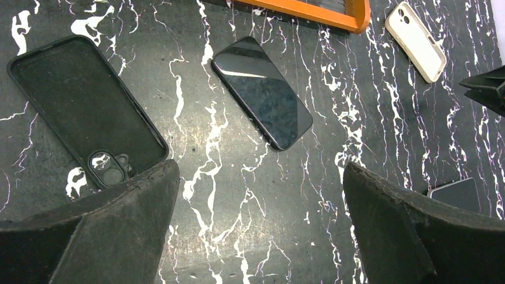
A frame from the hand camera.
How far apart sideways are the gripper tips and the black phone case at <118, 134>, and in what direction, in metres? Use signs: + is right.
-0.145

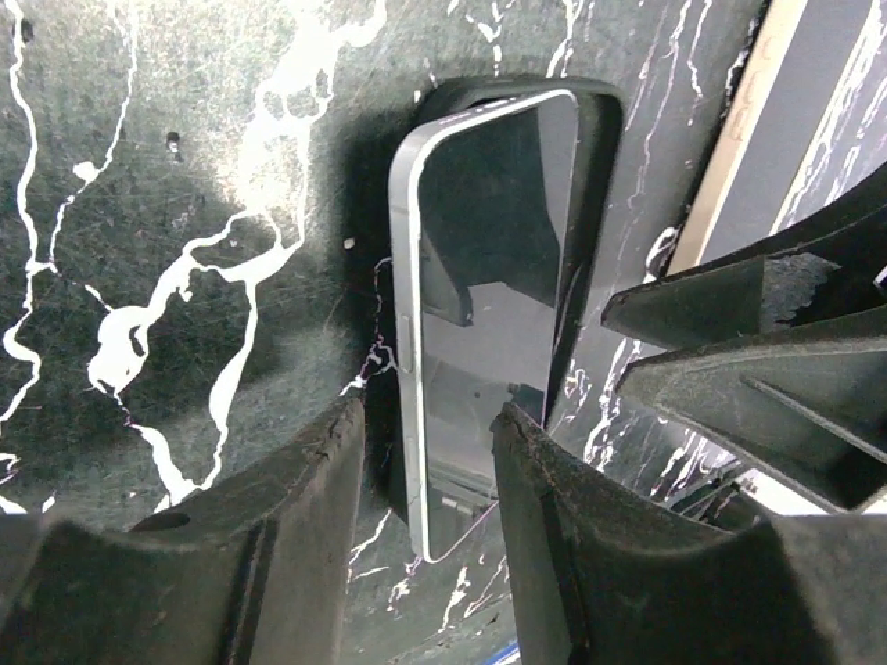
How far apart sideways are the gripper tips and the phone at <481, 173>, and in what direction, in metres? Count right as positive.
+0.013

